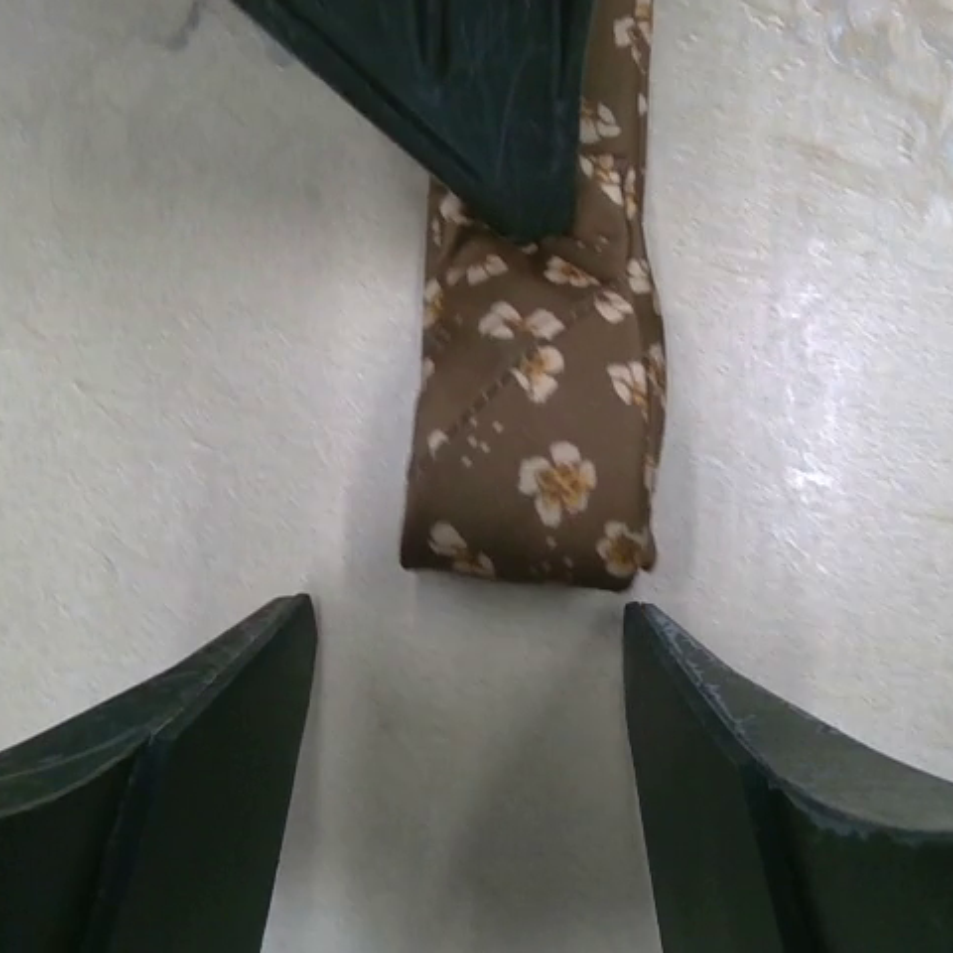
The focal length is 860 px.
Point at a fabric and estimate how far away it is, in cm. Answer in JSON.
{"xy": [537, 447], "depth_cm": 12.1}
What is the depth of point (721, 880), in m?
0.08
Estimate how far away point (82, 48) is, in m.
0.16
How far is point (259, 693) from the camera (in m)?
0.11
